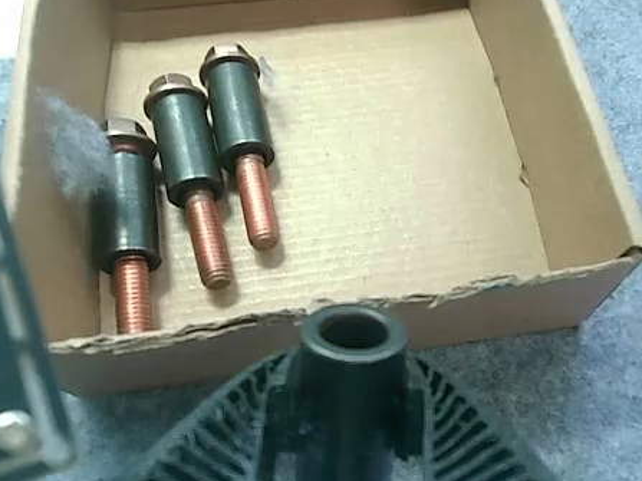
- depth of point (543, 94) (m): 0.196
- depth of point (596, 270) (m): 0.154
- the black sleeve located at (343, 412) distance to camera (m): 0.111
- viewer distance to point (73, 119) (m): 0.180
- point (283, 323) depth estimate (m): 0.150
